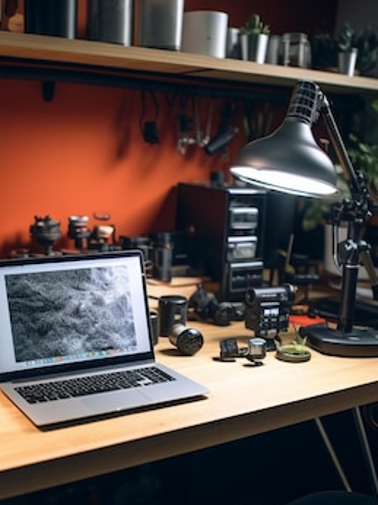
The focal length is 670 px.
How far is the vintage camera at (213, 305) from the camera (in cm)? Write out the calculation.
Endpoints: (190, 296), (239, 318)
Real size ≈ 17.6 cm
Apparent size = √((239 - 190)² + (318 - 296)²) = 54 px
Depth = focal length · real size / apparent size = 670 · 17.6 / 54 = 218.4 cm
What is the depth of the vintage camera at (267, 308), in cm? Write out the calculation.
Endpoints: (270, 286), (270, 340)
Real size ≈ 16.1 cm
Apparent size = 340 - 286 = 54 px
Depth = focal length · real size / apparent size = 670 · 16.1 / 54 = 199.8 cm
